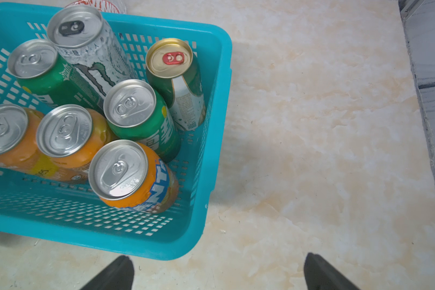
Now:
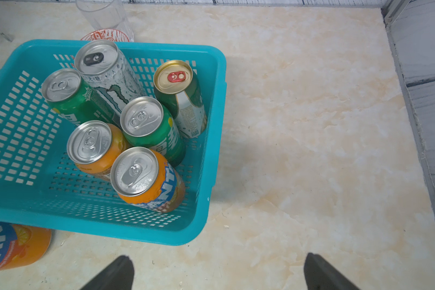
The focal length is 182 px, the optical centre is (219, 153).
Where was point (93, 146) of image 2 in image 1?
[68, 136]
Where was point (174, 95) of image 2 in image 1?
[169, 80]
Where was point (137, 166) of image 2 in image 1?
[122, 163]
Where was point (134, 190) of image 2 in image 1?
[117, 192]
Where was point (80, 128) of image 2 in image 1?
[53, 113]
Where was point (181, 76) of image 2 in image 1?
[179, 57]
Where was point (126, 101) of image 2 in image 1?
[112, 84]
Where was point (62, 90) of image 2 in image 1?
[34, 65]
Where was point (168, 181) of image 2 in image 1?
[159, 181]
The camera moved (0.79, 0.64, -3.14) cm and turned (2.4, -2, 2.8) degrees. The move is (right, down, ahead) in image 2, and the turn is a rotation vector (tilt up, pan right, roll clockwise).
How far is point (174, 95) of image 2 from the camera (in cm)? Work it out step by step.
In image 1: (169, 80)
Lens distortion: small, but non-square pixels can throw off triangulation
Depth ≈ 23.5 cm
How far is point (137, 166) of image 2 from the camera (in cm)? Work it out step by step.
In image 1: (122, 163)
Lens distortion: small
With the camera's turn undone = (122, 163) rotated by (-2.4, 2, -2.8) degrees = (130, 175)
Shift in y = 175 − 166 = 9 px, too small to triangulate
Depth ≈ 20.0 cm
